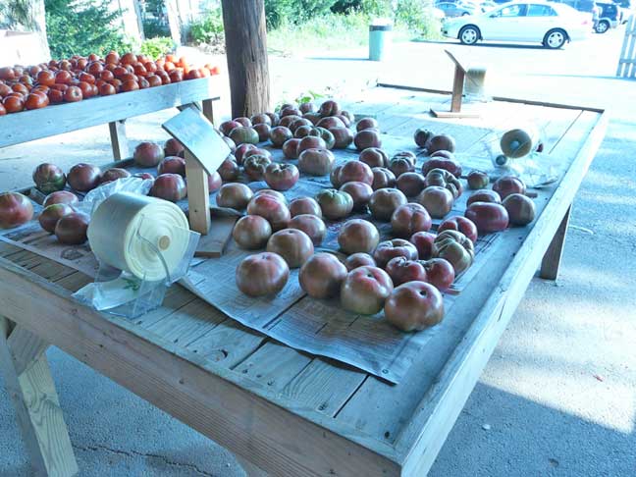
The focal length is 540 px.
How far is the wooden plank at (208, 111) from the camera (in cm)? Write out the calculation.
Opposite edges: (211, 99), (212, 123)
True size ≈ 22.4 cm
Size in the image = √((212 − 211)² + (123 − 99)²) = 24 px
Distance from the camera = focal length × true size / size in the image = 540 × 22.4 / 24 = 504.0 cm
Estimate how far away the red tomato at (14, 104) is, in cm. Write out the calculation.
Opposite edges: (2, 104), (24, 104)
True size ≈ 13.1 cm
Size in the image = 24 − 2 = 22 px
Distance from the camera = focal length × true size / size in the image = 540 × 13.1 / 22 = 321.5 cm
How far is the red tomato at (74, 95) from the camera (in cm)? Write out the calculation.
Opposite edges: (64, 94), (83, 94)
True size ≈ 12.9 cm
Size in the image = 83 − 64 = 19 px
Distance from the camera = focal length × true size / size in the image = 540 × 12.9 / 19 = 366.6 cm
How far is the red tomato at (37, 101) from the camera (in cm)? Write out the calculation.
Opposite edges: (24, 101), (49, 101)
True size ≈ 15.8 cm
Size in the image = 49 − 24 = 25 px
Distance from the camera = focal length × true size / size in the image = 540 × 15.8 / 25 = 341.3 cm
